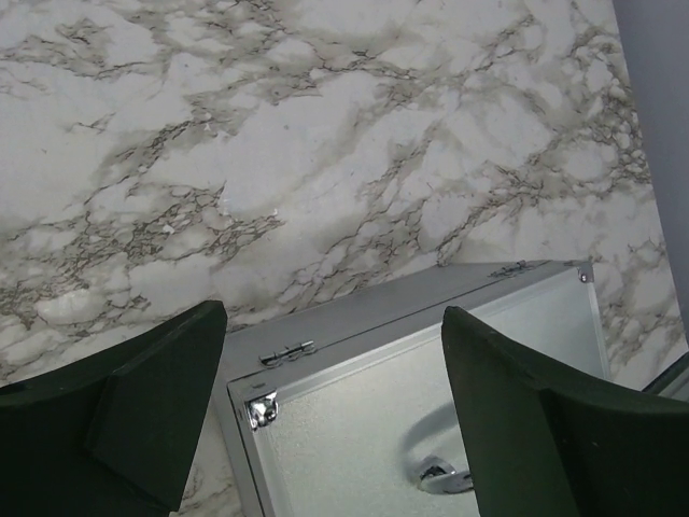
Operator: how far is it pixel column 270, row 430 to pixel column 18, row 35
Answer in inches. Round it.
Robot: 12in
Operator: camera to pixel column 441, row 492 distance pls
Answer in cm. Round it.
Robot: 22cm
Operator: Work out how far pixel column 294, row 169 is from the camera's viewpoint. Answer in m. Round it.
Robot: 0.36m
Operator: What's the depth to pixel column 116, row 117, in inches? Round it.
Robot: 12in
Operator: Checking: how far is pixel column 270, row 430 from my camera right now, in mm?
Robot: 189mm
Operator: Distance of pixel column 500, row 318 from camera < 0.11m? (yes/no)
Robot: no
